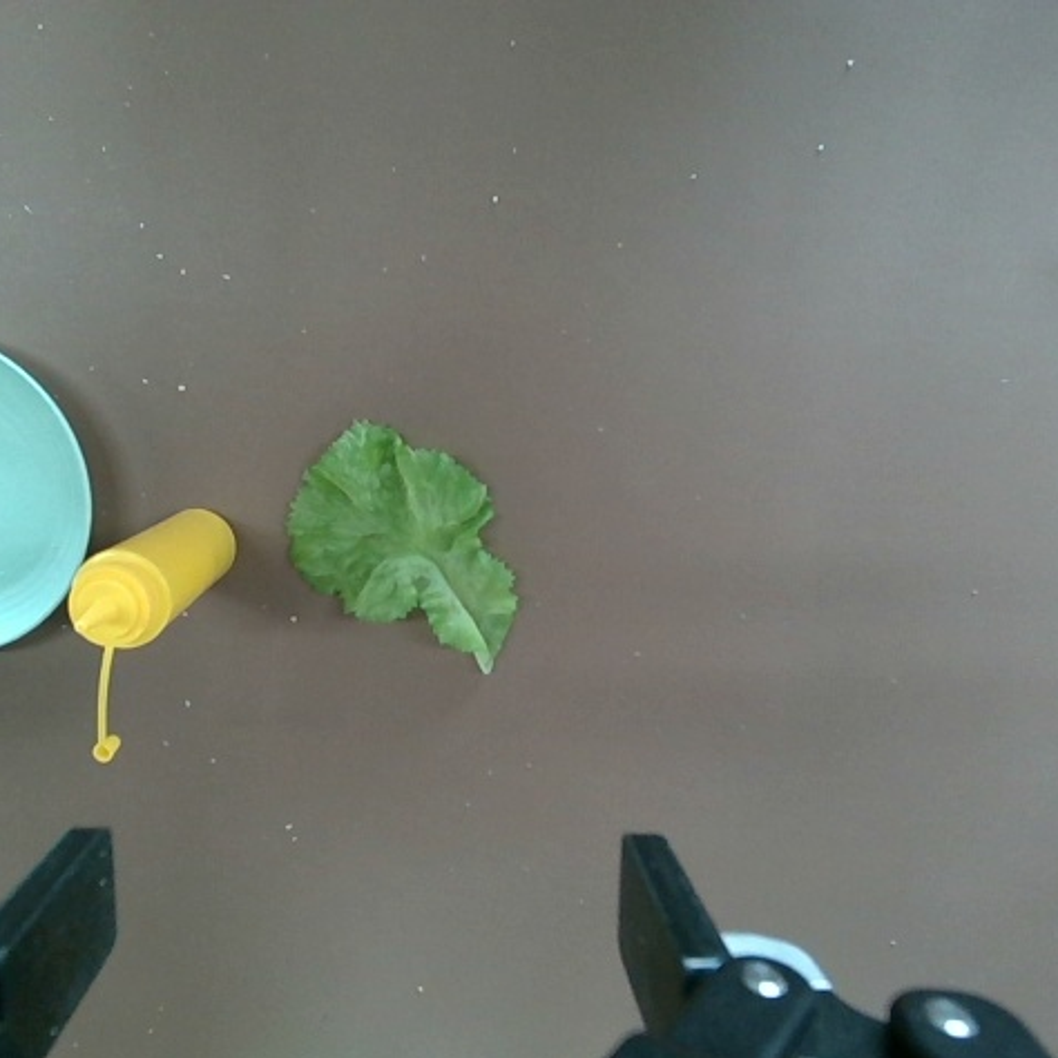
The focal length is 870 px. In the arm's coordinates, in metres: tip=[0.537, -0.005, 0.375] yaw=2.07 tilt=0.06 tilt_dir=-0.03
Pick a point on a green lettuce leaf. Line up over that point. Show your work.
Green lettuce leaf: pixel (402, 543)
Going straight down, the gripper lands at: (427, 534)
Gap right in the image: about -0.016 m
Gap up in the image: about -0.006 m
Image right, in the arm's axes = (cos(yaw), sin(yaw)) = (cos(2.07), sin(2.07)) = (-0.479, 0.878)
Image up, in the arm's axes = (-sin(yaw), cos(yaw)) = (-0.878, -0.479)
Move = gap right * image right + gap up * image up = -0.016 * (-0.479, 0.878) + (-0.006) * (-0.878, -0.479) = (0.013, -0.011) m
Goal = tip + move = (0.537, -0.005) + (0.013, -0.011) = (0.550, -0.016) m
Distance to move = sqrt(0.013^2 + (-0.011)^2) = 0.017 m
Lined up already (within 0.02 m)? 0.017 < 0.02, so yes
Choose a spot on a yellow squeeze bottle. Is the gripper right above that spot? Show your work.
Yellow squeeze bottle: pixel (152, 576)
Going straight down, the gripper lands at: (427, 534)
Gap right in the image: about -0.125 m
Gap up in the image: about 0.002 m
Image right, in the arm's axes = (cos(yaw), sin(yaw)) = (cos(2.07), sin(2.07)) = (-0.479, 0.878)
Image up, in the arm's axes = (-sin(yaw), cos(yaw)) = (-0.878, -0.479)
Move = gap right * image right + gap up * image up = -0.125 * (-0.479, 0.878) + 0.002 * (-0.878, -0.479) = (0.058, -0.111) m
Goal = tip + move = (0.537, -0.005) + (0.058, -0.111) = (0.595, -0.116) m
Distance to move = sqrt(0.058^2 + (-0.111)^2) = 0.125 m
Lined up (within 0.02 m)? 0.125 >= 0.02, so no
